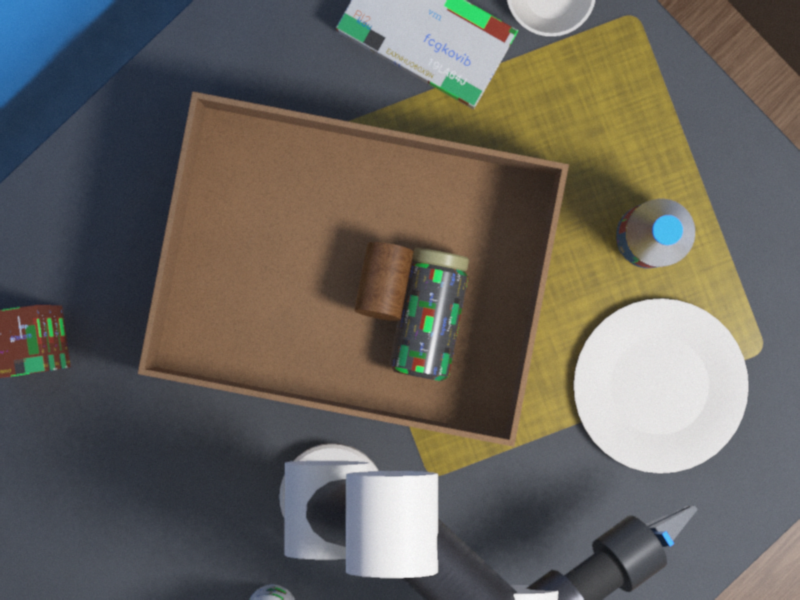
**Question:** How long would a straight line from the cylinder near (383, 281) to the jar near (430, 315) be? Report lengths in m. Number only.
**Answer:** 0.06

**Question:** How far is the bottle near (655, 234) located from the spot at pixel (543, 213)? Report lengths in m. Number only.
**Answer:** 0.23

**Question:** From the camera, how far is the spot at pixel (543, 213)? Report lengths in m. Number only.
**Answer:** 2.67

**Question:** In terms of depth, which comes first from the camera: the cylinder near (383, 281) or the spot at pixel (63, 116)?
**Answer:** cylinder near (383, 281)

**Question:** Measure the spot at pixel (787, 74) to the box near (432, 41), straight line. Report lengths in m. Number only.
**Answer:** 1.00

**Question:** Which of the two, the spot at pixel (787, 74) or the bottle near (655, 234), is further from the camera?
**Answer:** spot at pixel (787, 74)

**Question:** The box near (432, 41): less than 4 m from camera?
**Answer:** yes

